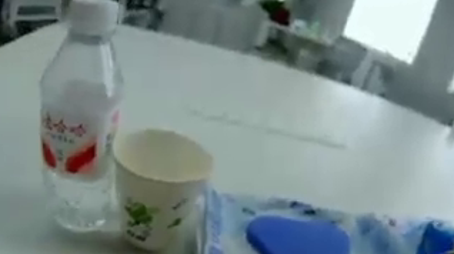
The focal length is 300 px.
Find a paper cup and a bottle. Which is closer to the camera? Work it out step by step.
Paper cup: pixel (157, 203), depth: about 19.8 cm
Bottle: pixel (82, 82), depth: about 16.4 cm
Depths: 16.4 < 19.8
Closer to the camera: bottle
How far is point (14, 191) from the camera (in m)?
0.221
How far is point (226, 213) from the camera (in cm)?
28.3
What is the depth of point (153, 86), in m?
0.539
